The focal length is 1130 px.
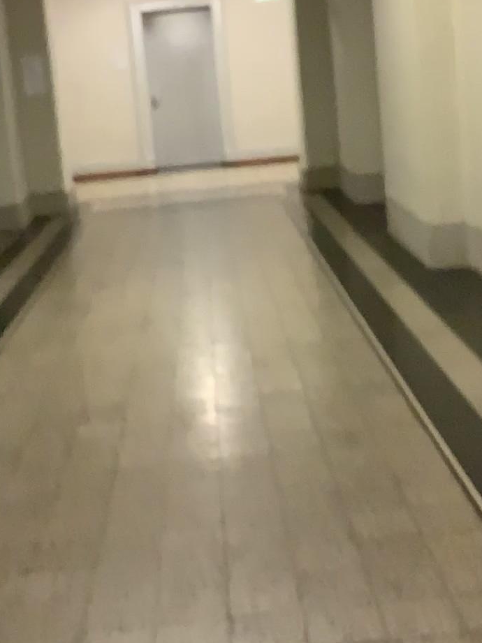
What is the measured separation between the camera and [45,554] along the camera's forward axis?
143 inches

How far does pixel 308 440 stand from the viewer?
447 centimetres

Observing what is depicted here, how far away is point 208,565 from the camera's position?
3460 millimetres

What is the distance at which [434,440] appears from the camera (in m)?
4.36

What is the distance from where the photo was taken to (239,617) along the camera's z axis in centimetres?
314

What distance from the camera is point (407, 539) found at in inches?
139

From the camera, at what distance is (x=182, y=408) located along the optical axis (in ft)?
16.3
